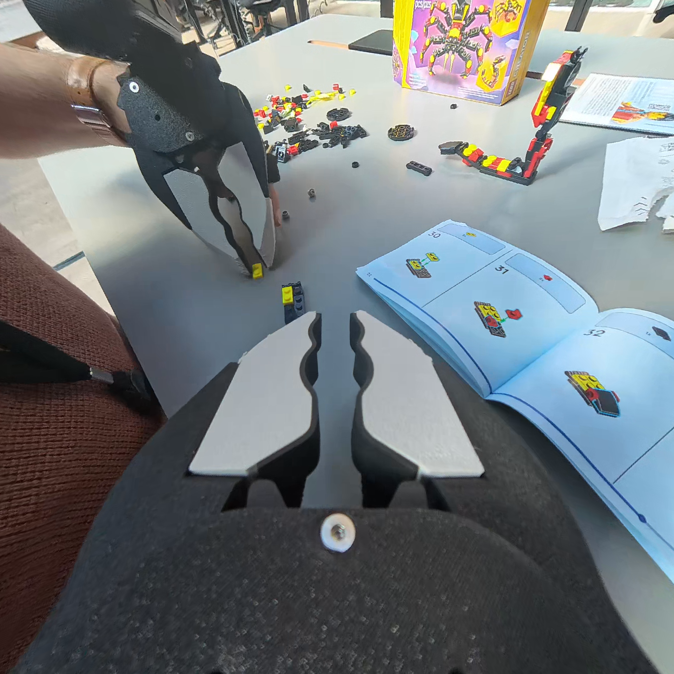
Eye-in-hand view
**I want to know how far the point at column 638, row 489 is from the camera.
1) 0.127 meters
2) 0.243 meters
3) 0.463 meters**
1

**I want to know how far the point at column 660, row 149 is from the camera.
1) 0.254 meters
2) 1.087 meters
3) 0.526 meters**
1

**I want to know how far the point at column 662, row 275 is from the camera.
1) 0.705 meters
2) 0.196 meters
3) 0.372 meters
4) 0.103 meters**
2

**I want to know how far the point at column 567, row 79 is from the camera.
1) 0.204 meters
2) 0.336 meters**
1

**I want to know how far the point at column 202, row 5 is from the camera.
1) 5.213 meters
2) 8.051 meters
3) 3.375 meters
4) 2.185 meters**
3

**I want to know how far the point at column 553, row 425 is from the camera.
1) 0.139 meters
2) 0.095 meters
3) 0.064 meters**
1

